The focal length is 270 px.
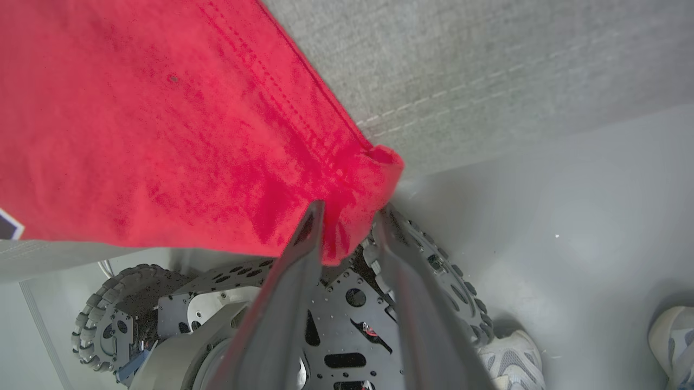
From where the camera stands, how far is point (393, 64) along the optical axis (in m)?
0.09

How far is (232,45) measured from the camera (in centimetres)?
8.6

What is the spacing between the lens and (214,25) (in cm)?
8.4

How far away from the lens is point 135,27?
88 millimetres

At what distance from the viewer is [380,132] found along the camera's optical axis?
10.2 centimetres

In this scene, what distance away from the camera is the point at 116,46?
9.2 cm

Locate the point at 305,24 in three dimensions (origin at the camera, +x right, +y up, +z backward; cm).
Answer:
(-1.4, 5.8, -9.1)

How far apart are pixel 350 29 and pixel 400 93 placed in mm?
27

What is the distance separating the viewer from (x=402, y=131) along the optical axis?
10.0 cm

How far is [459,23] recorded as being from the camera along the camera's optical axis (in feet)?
0.26

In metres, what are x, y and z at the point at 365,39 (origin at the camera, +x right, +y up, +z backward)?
(0.006, 0.051, -0.088)

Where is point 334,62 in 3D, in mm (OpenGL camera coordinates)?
(-4, 46, -95)

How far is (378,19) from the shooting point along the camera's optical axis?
0.278ft
